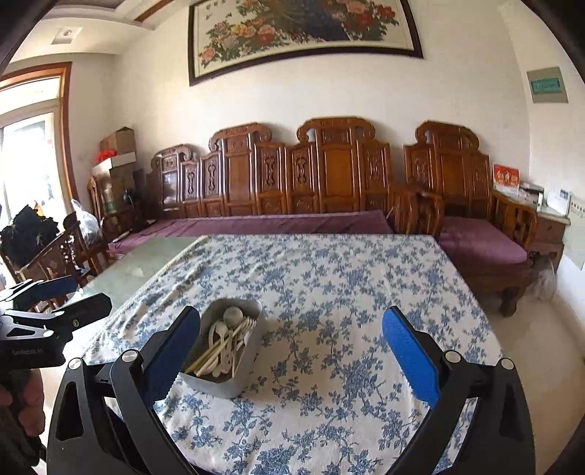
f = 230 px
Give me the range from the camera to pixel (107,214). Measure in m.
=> 1.44 metres
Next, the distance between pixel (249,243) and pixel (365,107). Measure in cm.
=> 119 centimetres
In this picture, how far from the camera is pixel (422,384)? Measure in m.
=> 0.06 metres
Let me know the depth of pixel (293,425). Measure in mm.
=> 257 millimetres
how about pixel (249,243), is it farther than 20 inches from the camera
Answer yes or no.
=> Yes
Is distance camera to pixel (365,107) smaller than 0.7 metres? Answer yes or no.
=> No
